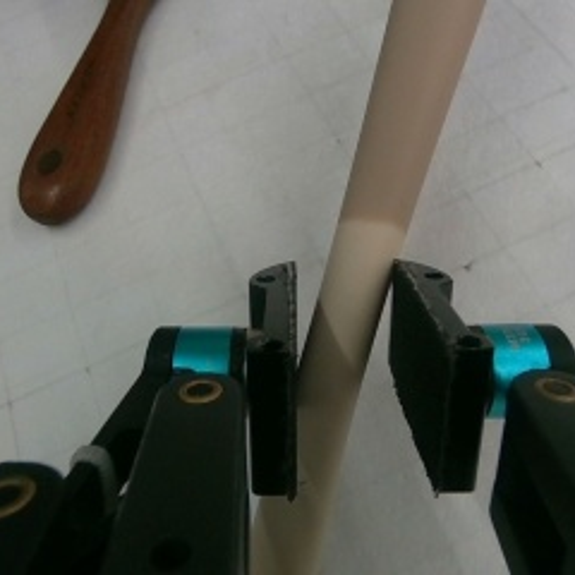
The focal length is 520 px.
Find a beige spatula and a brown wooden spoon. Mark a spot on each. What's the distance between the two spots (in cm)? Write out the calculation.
Beige spatula: pixel (408, 118), depth: about 9.1 cm
Brown wooden spoon: pixel (73, 132), depth: about 16.4 cm
Offset in the image plane: about 9.2 cm
Depth offset = 16.4 - 9.1 = 7.3 cm
Straight-line distance = sqrt(offset in the image plane^2 + depth offset^2) = sqrt(9.2^2 + 7.3^2) = 11.7 cm
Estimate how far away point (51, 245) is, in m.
0.164
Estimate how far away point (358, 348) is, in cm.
9.0
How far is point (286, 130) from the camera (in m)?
0.170
